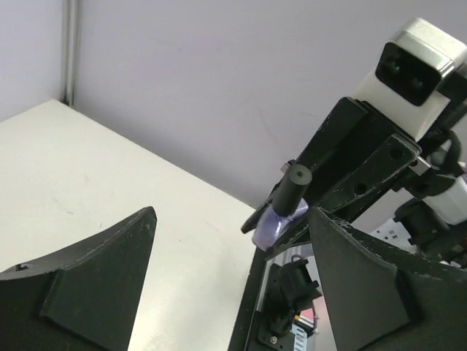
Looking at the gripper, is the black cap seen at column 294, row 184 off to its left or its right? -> right
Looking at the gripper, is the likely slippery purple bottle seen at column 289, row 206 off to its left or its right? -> right
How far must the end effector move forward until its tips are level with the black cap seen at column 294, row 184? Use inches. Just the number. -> 0.6
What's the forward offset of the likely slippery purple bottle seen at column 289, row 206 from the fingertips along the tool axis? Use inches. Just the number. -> 0.6
